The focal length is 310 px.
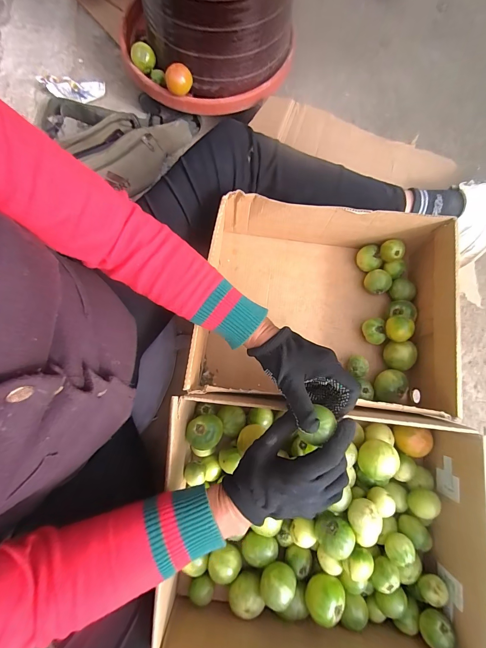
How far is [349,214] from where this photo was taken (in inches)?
16.75

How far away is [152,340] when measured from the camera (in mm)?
493

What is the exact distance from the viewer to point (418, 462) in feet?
1.413

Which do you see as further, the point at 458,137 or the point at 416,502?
the point at 458,137

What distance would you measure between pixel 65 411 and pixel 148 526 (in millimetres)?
139

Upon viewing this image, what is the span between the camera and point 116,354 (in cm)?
36.2

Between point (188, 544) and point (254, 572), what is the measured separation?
0.165m

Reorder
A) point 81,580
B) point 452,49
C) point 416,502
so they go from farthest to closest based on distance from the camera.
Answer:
point 452,49
point 416,502
point 81,580

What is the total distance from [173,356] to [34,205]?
0.326 m

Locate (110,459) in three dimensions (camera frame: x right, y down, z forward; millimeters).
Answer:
(-194, 199, 451)

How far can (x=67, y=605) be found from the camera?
0.264 m

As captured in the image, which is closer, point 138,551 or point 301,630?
point 138,551

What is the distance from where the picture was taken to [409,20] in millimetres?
767

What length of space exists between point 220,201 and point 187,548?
1.324 feet

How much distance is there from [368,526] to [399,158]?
0.618 metres

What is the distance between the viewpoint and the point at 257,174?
18.16 inches

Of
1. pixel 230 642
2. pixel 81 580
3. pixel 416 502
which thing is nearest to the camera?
pixel 81 580

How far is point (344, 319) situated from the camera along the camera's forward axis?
507mm

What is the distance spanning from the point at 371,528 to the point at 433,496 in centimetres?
9.5

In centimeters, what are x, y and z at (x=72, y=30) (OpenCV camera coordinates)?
(-40.1, -68.8, 72.2)

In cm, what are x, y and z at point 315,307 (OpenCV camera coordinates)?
(11.9, -2.7, 50.9)

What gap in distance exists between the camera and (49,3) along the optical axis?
73.6cm

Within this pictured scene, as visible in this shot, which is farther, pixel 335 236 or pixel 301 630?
pixel 335 236
